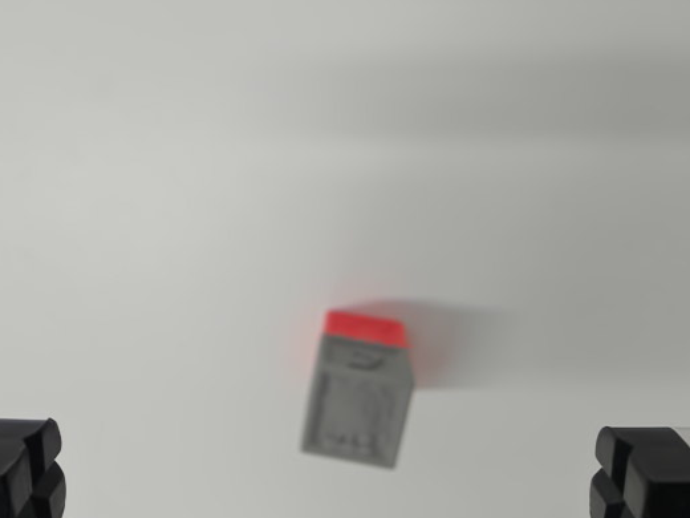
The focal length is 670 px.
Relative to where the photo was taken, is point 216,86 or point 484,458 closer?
point 216,86

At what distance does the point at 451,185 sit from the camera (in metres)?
0.449

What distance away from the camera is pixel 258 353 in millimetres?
474

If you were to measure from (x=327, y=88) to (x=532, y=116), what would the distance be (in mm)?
135

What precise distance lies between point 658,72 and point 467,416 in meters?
0.262

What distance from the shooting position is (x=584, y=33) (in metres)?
0.430

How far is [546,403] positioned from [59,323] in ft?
1.139

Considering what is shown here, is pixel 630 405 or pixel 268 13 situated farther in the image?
pixel 630 405

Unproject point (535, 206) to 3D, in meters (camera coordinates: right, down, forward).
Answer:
(0.127, -0.035, 0.451)

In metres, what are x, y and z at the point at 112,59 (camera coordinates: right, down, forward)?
(-0.150, -0.129, 0.437)

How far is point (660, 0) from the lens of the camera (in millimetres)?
425

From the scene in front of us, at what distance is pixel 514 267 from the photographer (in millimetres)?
459

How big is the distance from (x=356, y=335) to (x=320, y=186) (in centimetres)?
10.2

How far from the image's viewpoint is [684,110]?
0.438 metres

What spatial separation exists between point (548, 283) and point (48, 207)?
13.52 inches

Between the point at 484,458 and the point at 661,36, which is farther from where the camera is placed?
the point at 484,458

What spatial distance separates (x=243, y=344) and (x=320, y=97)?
178 mm

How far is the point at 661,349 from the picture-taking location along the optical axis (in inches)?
18.45

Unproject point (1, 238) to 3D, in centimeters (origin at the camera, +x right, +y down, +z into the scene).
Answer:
(-23.4, -1.4, 46.0)

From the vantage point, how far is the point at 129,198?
454mm

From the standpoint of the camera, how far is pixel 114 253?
1.513 ft
